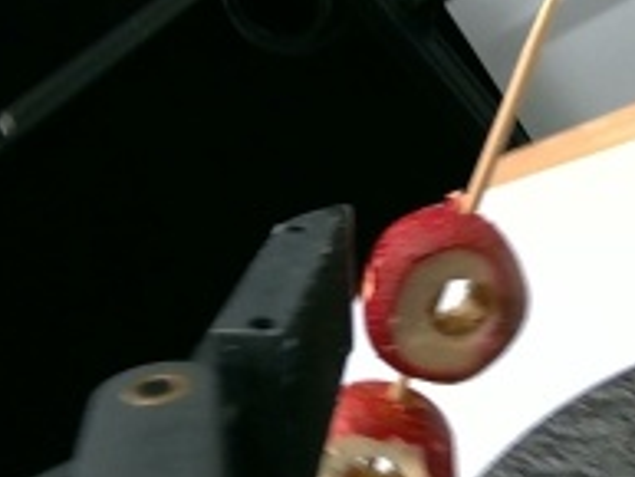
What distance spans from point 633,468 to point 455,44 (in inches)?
51.39

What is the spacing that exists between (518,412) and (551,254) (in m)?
0.124

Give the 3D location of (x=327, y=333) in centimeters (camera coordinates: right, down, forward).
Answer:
(0.2, 1.1, 8.7)

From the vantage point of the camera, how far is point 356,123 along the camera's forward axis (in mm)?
1475

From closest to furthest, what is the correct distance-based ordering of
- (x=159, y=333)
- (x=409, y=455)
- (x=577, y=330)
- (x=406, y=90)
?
(x=409, y=455)
(x=577, y=330)
(x=159, y=333)
(x=406, y=90)

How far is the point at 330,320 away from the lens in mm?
88

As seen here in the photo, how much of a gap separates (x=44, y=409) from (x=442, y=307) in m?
1.224

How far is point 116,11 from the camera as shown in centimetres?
129.2

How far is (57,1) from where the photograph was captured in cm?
125.3

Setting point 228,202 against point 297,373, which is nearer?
point 297,373

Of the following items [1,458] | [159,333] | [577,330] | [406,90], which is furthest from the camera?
[406,90]

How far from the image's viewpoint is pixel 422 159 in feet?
5.023

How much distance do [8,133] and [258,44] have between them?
18.33 inches

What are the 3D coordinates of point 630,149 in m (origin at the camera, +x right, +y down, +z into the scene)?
(0.200, -0.057, 0.431)

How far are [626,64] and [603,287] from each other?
1246 millimetres

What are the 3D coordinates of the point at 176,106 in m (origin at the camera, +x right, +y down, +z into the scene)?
(-0.241, -0.233, 1.324)

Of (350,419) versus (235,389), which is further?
(350,419)

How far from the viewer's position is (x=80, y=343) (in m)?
1.243

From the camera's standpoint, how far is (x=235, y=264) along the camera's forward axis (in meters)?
1.358

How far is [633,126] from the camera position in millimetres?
462

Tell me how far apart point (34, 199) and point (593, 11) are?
1088 mm

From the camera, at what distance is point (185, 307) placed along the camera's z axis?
131.6 centimetres

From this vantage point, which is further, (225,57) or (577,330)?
(225,57)
